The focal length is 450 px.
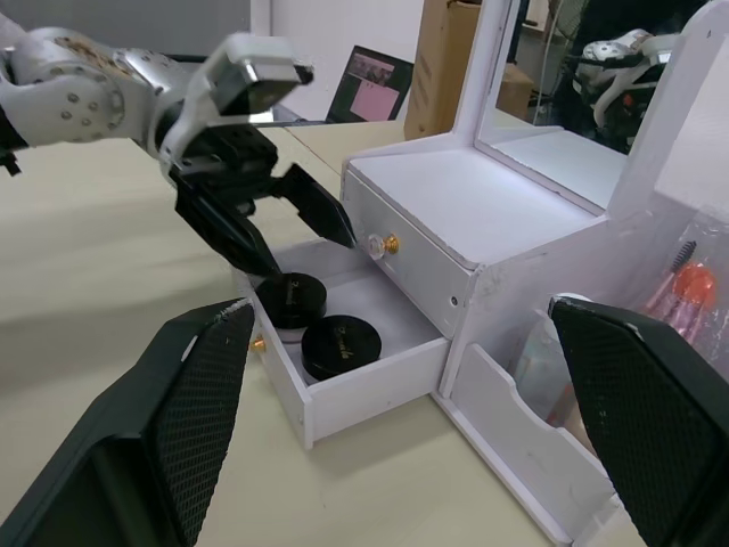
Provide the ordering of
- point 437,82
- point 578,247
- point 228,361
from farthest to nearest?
point 437,82
point 578,247
point 228,361

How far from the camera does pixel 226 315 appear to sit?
83 mm

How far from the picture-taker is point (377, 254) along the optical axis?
1.044ft

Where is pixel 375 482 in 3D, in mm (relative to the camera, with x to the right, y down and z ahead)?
(5, 124, 260)

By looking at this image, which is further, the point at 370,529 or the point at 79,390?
the point at 79,390

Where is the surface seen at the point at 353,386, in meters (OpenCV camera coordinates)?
(-0.007, 0.067, 0.257)

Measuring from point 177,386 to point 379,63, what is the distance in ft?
3.848

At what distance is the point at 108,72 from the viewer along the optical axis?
260 millimetres

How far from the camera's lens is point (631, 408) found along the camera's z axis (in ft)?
0.244

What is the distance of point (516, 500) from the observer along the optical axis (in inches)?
10.26

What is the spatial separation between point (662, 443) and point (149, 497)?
75 millimetres

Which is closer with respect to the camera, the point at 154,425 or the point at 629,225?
the point at 154,425

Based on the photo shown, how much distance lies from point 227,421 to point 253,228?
6.89 inches

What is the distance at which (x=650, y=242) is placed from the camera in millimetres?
318

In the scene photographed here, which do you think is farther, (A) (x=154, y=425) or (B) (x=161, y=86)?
(B) (x=161, y=86)

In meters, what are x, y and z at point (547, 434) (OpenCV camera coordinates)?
(0.094, 0.086, 0.231)

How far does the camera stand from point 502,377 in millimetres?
253

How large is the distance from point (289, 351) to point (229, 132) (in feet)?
0.495

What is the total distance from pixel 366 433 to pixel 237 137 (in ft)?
0.675

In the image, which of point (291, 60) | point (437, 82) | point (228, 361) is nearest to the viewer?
point (228, 361)

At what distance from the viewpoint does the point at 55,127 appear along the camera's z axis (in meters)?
0.259

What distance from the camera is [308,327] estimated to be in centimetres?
31.1

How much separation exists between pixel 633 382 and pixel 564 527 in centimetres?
20.7
